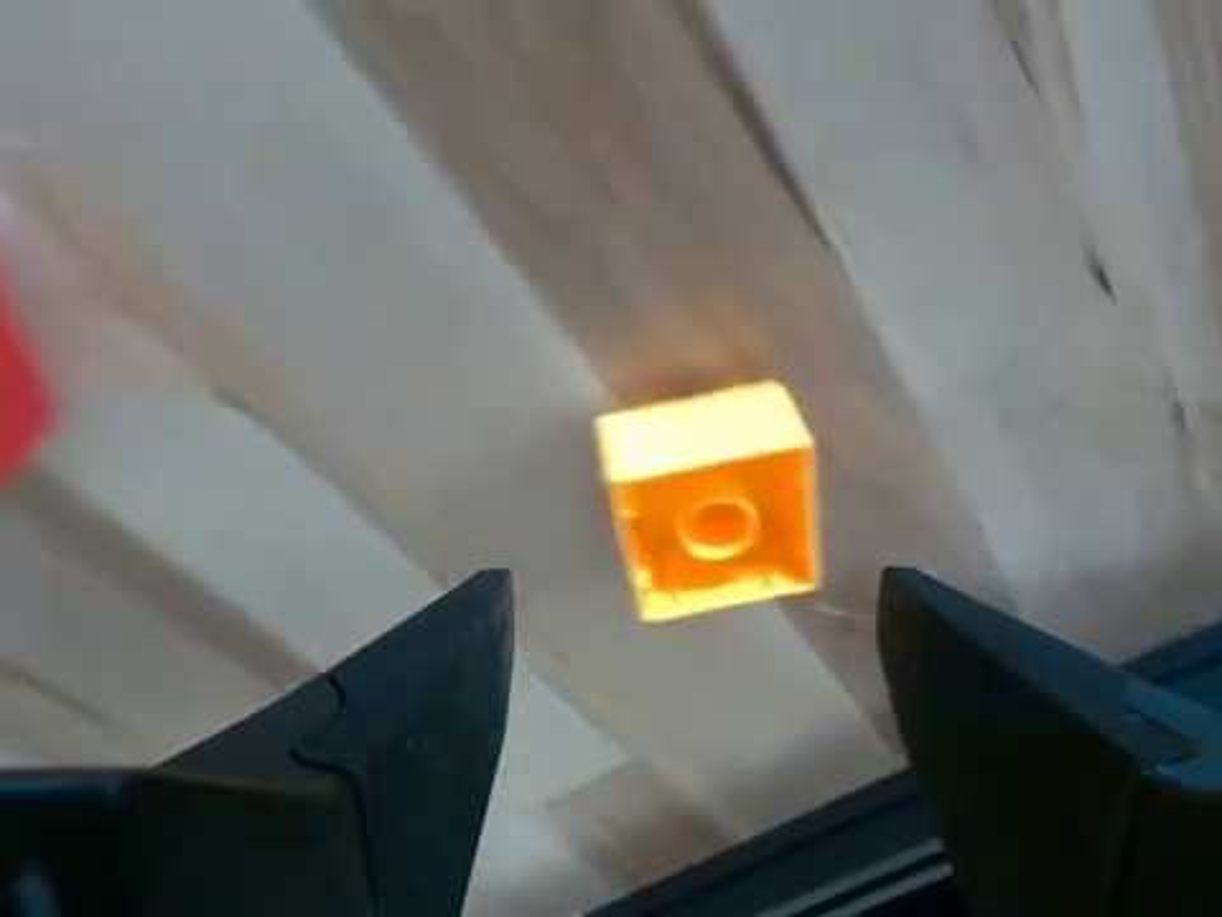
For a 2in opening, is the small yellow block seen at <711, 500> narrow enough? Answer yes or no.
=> yes
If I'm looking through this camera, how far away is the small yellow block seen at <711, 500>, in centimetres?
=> 13.3cm
